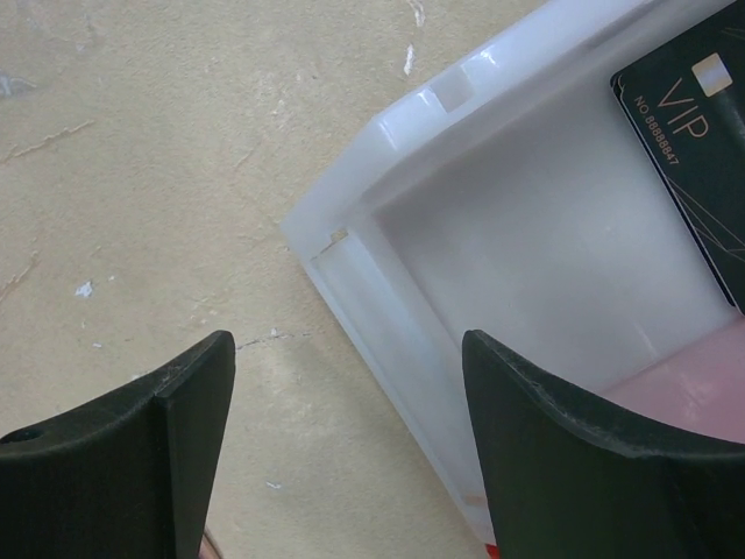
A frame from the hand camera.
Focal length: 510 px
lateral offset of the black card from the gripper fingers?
right: 12.0 cm
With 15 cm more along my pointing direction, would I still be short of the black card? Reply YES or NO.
NO
